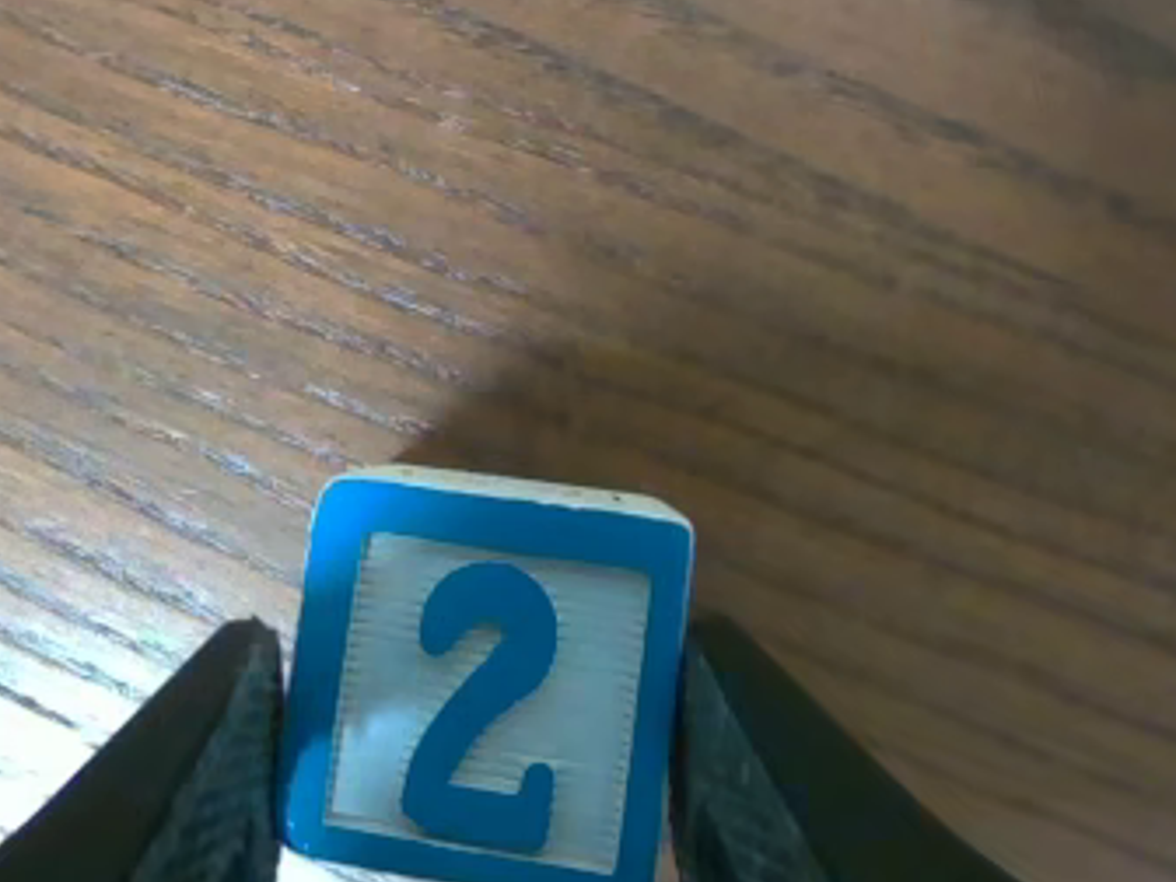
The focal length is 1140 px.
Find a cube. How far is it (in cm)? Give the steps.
Location: (491, 586)
Endpoints: (296, 660), (671, 708)
Apparent span = √((671 − 296)² + (708 − 660)²) = 378 px
Actual span ≈ 2.8 cm
Distance = focal length × actual span ÷ apparent span = 1140 × 2.8 ÷ 378 = 8.4 cm
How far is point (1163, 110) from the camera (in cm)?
11.6
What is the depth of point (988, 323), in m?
0.12
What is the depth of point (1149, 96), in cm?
11.7
